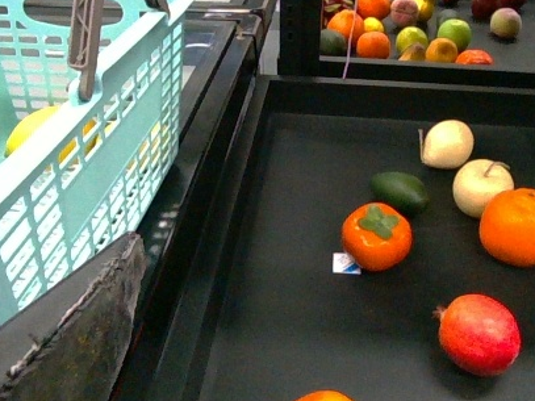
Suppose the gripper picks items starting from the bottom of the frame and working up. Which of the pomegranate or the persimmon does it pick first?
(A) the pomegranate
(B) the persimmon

(A)

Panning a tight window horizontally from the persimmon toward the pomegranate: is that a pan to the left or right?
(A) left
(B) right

(B)

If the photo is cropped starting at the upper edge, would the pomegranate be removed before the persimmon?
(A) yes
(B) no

(B)

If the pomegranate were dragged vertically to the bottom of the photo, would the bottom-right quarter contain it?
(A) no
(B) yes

(B)

